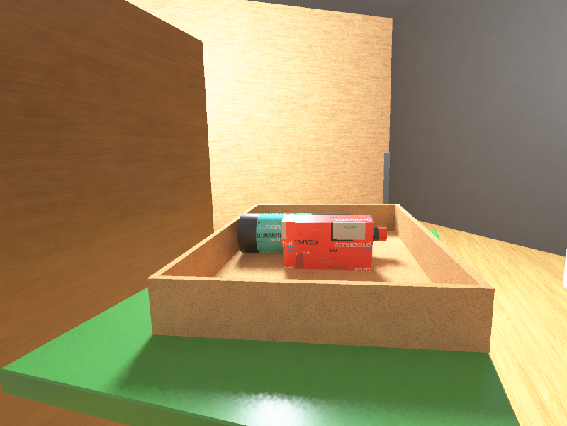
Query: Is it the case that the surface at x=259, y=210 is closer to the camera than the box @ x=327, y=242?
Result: No.
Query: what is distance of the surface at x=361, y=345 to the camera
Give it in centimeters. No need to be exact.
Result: 41 cm.
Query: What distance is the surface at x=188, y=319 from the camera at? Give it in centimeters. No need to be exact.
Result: 44 cm.
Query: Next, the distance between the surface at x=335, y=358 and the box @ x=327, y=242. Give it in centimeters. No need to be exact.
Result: 28 cm.
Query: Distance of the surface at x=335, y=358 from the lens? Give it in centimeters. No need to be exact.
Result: 39 cm.
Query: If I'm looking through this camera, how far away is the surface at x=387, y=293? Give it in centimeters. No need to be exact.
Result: 40 cm.
